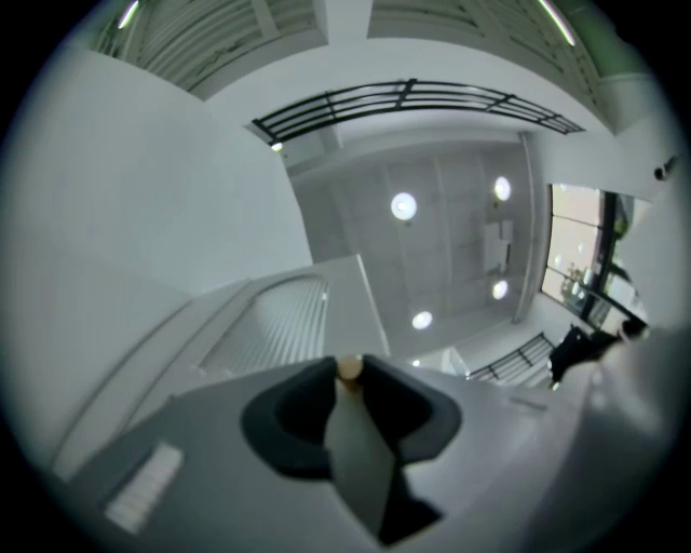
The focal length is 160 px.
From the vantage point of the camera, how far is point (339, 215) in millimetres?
3875

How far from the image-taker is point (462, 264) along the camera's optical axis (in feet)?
13.851

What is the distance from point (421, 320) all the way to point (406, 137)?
4622 mm

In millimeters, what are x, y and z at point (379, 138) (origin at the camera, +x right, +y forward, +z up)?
(623, 2565, 2681)

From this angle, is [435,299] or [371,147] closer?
[371,147]

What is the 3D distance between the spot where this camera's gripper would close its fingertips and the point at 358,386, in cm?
2.4

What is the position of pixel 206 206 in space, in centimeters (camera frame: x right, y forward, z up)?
(-57.7, 51.3, 28.7)

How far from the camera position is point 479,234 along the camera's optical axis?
384.0cm

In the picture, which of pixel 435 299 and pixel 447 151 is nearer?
pixel 447 151

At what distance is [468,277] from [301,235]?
5.018 m

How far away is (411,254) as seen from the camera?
419.5 cm

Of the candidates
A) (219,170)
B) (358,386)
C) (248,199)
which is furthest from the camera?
(248,199)

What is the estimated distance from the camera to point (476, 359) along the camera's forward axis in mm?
4354

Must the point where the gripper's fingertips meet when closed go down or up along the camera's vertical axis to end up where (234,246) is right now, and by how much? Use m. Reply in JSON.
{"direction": "up", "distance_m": 0.191}

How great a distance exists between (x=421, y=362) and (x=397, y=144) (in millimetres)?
6740

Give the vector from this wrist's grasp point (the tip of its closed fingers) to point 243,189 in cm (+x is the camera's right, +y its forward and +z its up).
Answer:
(-63.7, 70.7, 58.2)

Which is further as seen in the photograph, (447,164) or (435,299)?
(435,299)

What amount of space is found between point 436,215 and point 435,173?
1048mm

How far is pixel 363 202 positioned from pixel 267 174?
9.449ft

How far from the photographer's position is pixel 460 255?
4124mm

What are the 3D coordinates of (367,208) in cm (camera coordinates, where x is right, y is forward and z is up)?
(49.7, 379.2, 166.1)

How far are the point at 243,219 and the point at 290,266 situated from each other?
54.9 cm

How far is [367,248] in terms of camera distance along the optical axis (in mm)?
4219

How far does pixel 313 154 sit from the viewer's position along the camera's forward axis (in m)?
2.673

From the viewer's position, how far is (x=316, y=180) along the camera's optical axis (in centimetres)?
326.8

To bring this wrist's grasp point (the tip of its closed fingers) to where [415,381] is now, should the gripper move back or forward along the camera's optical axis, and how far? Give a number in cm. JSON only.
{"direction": "back", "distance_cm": 4.5}

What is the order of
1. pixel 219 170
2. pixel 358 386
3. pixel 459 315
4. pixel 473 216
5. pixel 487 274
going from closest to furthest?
1. pixel 358 386
2. pixel 219 170
3. pixel 473 216
4. pixel 487 274
5. pixel 459 315
